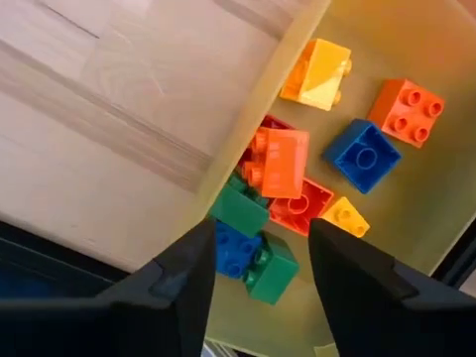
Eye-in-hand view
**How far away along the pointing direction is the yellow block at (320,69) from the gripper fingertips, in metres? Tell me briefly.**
Looks like 0.072 meters.

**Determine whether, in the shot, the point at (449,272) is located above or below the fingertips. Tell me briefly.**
In the shot, the point at (449,272) is below the fingertips.

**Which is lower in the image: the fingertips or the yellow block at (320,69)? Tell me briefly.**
The fingertips are lower in the image.

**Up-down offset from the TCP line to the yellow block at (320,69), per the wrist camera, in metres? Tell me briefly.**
0.051 meters up relative to the gripper axis.

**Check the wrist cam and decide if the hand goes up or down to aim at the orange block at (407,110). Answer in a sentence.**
The gripper should go up.

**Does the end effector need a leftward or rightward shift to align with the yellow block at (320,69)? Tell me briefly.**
Right, no doubt.

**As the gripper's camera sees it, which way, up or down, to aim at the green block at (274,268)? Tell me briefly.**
Down, in the image.

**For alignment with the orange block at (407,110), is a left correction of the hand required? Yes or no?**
No

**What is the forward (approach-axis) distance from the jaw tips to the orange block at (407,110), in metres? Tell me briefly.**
Estimated 0.093 meters.

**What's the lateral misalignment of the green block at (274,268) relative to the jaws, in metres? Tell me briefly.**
Estimate: 0.010 meters to the right.

